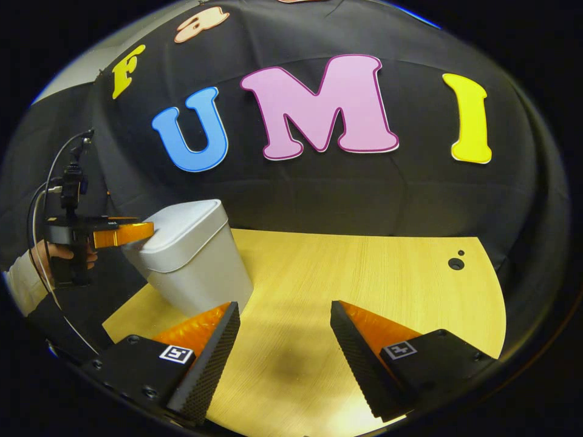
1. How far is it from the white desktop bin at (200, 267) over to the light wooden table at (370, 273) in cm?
43.7 cm
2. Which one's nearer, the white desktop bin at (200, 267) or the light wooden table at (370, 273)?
the white desktop bin
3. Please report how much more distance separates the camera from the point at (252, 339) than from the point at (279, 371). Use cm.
8.6 cm
